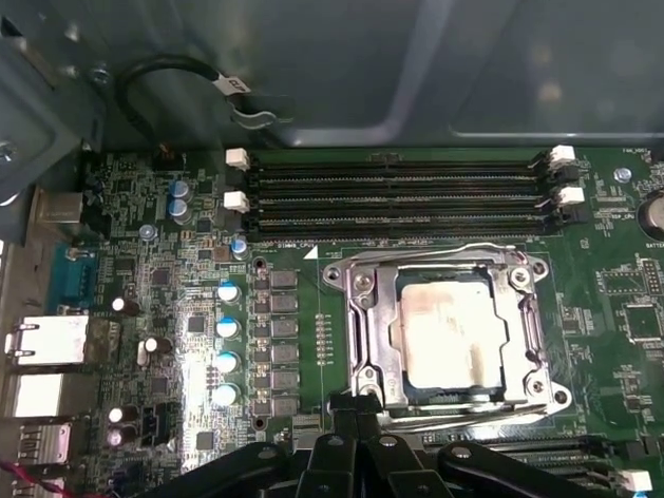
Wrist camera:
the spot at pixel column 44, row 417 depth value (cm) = 14.3
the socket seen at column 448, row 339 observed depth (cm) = 17.4
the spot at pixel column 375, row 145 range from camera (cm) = 20.7
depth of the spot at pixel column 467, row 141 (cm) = 20.7
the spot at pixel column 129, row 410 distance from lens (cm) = 16.0
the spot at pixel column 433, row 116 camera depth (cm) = 18.8
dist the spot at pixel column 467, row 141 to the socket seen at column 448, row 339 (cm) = 9.8
